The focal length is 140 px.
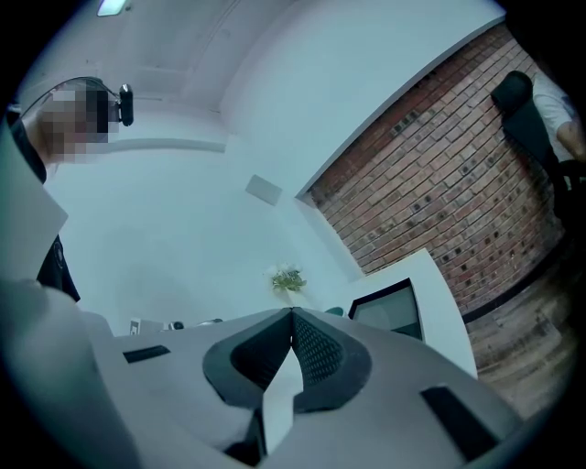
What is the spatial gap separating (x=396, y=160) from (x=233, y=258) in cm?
98.1

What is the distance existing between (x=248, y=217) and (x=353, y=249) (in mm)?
700

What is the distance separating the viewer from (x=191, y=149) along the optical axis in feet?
2.554

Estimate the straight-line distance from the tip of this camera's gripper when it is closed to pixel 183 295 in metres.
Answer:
0.510

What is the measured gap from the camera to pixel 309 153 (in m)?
0.764

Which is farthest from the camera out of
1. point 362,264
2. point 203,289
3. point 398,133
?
point 362,264

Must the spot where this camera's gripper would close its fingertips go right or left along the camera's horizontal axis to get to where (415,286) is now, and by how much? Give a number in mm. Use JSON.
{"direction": "right", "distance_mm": 402}

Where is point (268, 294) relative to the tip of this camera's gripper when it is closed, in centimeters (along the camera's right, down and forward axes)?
(-10.4, 21.3, 48.7)

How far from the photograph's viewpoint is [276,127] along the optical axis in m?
0.848

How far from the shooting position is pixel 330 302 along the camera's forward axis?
663mm

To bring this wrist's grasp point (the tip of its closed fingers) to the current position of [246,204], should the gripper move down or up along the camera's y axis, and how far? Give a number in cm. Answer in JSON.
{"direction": "up", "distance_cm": 24.4}

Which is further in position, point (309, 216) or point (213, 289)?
point (309, 216)

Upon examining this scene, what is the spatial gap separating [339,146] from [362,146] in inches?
6.67

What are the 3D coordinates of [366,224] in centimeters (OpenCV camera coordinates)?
(45.3, -6.7, 79.5)

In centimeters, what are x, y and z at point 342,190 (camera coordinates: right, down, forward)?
(31.7, -29.2, 83.3)

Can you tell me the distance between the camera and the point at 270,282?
57.5cm

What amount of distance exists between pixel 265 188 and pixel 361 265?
811mm

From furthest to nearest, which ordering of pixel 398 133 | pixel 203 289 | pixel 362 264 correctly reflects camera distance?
pixel 362 264
pixel 398 133
pixel 203 289

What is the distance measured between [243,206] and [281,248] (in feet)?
1.121

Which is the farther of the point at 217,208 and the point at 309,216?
the point at 309,216

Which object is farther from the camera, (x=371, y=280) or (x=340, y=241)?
(x=340, y=241)

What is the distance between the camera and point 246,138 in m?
1.037

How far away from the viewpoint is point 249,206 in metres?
0.824

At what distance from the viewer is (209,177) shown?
0.756 metres

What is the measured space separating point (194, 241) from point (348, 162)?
3.071ft

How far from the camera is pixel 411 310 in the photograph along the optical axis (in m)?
0.261

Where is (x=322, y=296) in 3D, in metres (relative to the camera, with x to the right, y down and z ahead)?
(0.165, 0.341, 0.732)
